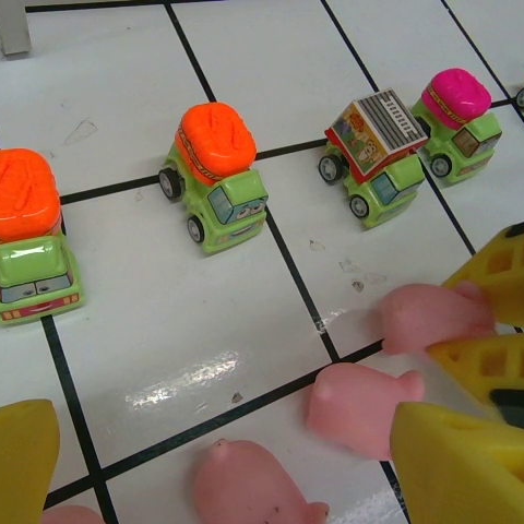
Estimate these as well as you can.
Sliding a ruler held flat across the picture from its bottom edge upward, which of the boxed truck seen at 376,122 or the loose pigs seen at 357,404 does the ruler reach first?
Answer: the loose pigs
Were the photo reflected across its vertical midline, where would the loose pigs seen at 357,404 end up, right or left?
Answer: left
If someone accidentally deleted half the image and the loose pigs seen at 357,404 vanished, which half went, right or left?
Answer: right
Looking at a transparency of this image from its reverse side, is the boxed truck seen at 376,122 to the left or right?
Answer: left
